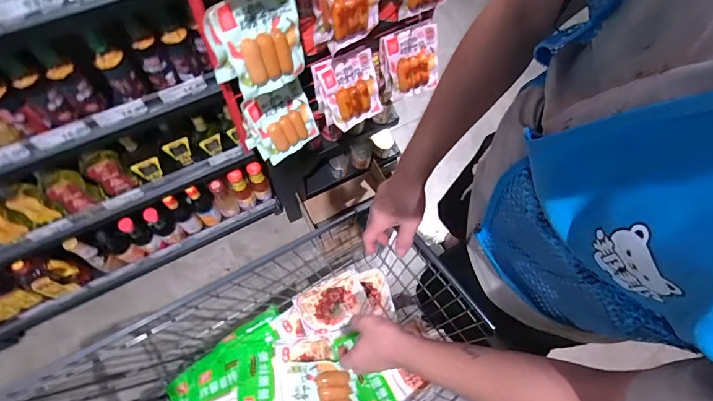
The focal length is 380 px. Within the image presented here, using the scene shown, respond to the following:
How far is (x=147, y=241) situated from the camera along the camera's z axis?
1.15 metres

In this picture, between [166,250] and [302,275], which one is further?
[302,275]

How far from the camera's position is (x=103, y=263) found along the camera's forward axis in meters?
1.12

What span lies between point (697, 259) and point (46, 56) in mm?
840

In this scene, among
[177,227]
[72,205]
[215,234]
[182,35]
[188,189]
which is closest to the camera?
[182,35]

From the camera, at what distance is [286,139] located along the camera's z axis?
79.6cm

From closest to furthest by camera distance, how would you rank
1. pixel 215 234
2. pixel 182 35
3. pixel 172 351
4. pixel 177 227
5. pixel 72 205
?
pixel 182 35 → pixel 172 351 → pixel 72 205 → pixel 177 227 → pixel 215 234

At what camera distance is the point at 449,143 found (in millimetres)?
507

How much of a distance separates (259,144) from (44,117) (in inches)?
15.12

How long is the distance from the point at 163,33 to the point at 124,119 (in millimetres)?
202

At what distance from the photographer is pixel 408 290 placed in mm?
879

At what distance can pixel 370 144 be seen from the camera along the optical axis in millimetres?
1341

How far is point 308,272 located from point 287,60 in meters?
0.90

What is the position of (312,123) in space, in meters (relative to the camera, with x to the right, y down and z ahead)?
(-0.094, -0.167, 0.817)

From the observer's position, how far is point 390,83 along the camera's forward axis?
2.977 ft

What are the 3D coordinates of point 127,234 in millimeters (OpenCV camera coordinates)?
(-667, 98, 1102)

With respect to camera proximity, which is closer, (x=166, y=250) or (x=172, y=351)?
(x=172, y=351)

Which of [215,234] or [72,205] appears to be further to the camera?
[215,234]

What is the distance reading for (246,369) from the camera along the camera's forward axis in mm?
796

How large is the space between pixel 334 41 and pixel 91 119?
0.50m

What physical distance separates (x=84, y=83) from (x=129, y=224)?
0.49 meters

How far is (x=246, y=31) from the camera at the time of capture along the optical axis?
1.841 feet

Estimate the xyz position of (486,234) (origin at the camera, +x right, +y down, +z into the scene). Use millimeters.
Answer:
(163, 43, 476)
